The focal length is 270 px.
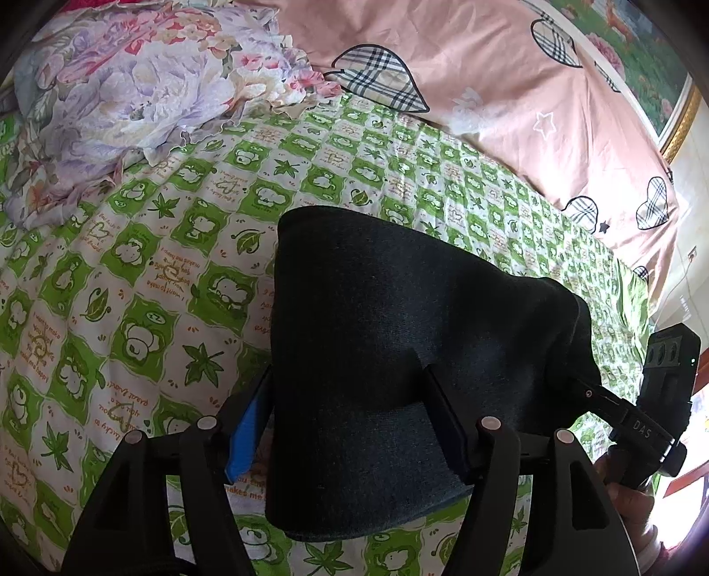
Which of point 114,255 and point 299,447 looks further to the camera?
point 114,255

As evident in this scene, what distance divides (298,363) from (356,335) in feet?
0.082

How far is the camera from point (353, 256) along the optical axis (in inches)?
4.74

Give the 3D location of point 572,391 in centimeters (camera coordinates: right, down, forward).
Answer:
(15.3, 6.4, 13.2)

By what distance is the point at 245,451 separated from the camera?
0.235 ft

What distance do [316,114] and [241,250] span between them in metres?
0.263

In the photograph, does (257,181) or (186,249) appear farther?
(257,181)

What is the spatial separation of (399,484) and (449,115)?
481 millimetres

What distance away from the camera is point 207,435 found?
0.065 meters

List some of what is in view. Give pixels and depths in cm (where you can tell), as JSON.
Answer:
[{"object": "dark folded pants", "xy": [399, 336], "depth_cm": 11.3}, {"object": "floral quilt", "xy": [132, 89]}]

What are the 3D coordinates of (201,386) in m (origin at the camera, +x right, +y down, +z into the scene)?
(-0.079, 0.048, 0.126)

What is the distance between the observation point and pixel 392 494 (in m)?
0.085

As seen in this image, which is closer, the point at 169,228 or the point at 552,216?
the point at 169,228

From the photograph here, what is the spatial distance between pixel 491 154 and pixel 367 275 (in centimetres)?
44.7

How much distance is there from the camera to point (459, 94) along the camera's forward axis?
336 mm

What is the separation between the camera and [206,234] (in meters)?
0.177

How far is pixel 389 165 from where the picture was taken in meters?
0.300

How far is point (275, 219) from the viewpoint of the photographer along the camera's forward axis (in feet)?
0.674
